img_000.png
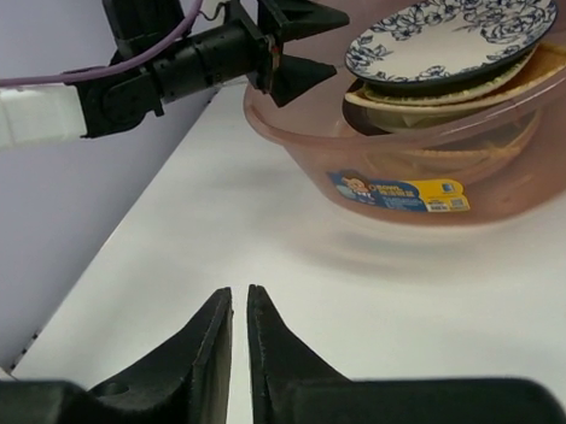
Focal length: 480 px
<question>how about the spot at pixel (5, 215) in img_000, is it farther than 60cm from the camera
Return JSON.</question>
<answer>{"answer": true}</answer>
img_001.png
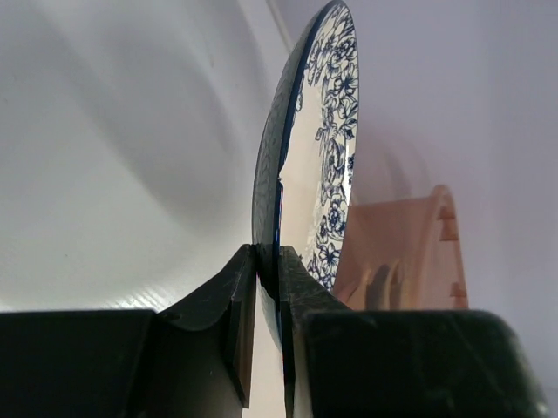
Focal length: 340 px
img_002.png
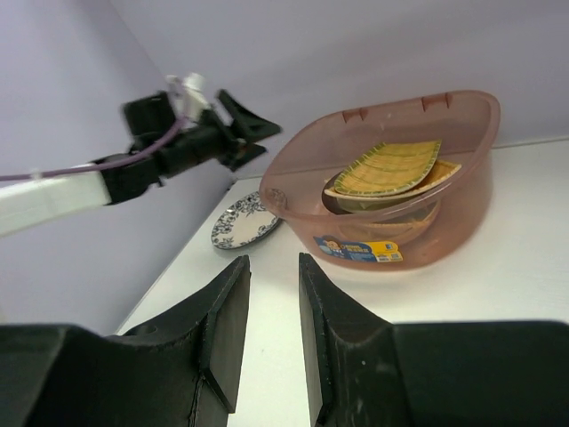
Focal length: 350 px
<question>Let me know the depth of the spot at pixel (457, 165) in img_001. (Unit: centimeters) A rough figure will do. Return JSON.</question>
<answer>{"answer_cm": 48}</answer>
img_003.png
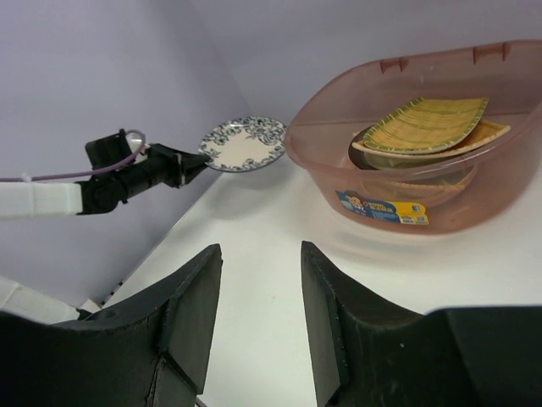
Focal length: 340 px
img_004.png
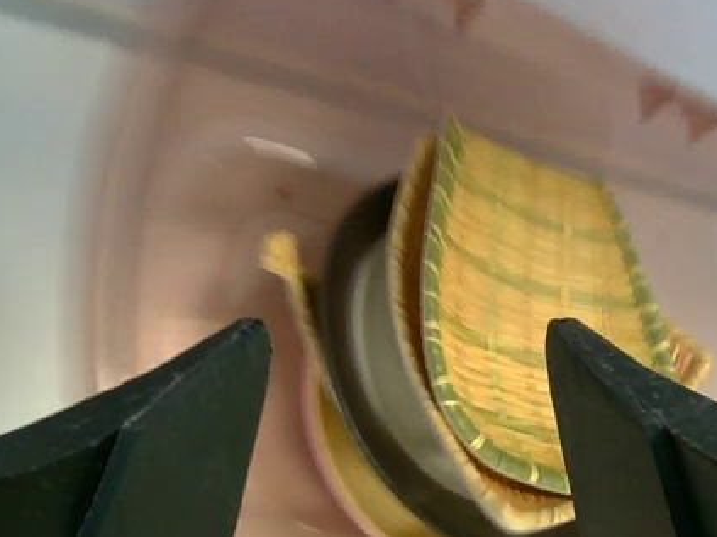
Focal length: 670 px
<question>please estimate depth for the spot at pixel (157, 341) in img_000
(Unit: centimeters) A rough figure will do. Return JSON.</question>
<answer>{"answer_cm": 61}</answer>
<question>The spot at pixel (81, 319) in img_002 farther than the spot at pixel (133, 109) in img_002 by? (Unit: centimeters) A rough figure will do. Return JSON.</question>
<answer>{"answer_cm": 35}</answer>
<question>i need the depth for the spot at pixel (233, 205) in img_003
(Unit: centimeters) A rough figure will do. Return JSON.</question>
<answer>{"answer_cm": 84}</answer>
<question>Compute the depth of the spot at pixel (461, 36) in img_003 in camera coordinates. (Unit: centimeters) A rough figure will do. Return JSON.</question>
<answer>{"answer_cm": 61}</answer>
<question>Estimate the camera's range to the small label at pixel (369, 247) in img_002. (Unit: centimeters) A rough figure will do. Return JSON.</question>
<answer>{"answer_cm": 54}</answer>
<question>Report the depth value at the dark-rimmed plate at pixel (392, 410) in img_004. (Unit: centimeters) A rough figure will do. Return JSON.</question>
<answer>{"answer_cm": 30}</answer>
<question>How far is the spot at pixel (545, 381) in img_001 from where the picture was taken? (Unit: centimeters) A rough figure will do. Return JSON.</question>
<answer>{"answer_cm": 81}</answer>
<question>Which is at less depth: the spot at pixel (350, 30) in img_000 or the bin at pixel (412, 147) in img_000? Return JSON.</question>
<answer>{"answer": "bin at pixel (412, 147) in img_000"}</answer>
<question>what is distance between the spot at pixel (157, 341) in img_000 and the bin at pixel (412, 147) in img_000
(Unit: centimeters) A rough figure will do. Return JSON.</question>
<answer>{"answer_cm": 41}</answer>
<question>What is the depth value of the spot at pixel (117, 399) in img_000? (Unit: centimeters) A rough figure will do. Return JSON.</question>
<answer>{"answer_cm": 7}</answer>
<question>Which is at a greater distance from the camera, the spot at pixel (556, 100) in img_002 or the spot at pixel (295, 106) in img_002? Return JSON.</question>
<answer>{"answer": "spot at pixel (295, 106) in img_002"}</answer>
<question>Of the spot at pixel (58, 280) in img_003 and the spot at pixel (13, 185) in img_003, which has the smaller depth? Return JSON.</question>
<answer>{"answer": "spot at pixel (13, 185) in img_003"}</answer>
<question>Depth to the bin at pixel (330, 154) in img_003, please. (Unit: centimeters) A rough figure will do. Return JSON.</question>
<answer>{"answer_cm": 73}</answer>
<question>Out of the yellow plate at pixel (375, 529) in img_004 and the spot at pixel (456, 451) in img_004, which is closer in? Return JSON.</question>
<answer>{"answer": "spot at pixel (456, 451) in img_004"}</answer>
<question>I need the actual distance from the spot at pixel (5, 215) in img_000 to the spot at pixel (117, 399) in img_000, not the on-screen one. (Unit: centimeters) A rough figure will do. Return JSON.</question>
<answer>{"answer_cm": 85}</answer>
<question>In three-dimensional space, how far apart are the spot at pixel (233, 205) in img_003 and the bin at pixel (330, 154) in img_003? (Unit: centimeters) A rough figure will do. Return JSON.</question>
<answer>{"answer_cm": 27}</answer>
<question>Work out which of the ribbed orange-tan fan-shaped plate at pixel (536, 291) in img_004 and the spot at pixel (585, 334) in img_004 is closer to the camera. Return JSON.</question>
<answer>{"answer": "spot at pixel (585, 334) in img_004"}</answer>
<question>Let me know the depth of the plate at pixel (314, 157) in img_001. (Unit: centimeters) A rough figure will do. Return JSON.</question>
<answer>{"answer_cm": 20}</answer>
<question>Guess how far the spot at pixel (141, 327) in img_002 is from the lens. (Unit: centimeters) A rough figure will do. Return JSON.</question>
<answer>{"answer_cm": 8}</answer>
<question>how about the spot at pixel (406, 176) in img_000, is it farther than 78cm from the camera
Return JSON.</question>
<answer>{"answer": false}</answer>
